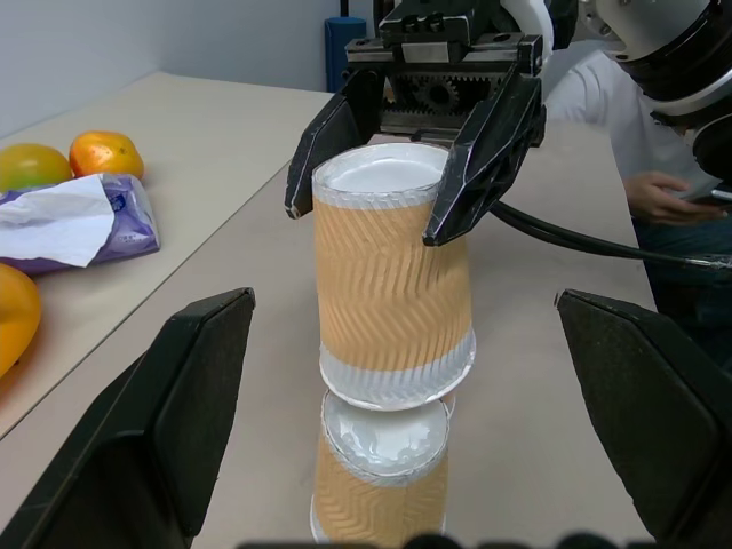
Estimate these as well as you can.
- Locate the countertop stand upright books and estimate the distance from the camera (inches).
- Can't see any countertop stand upright books
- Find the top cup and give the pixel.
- (x=391, y=280)
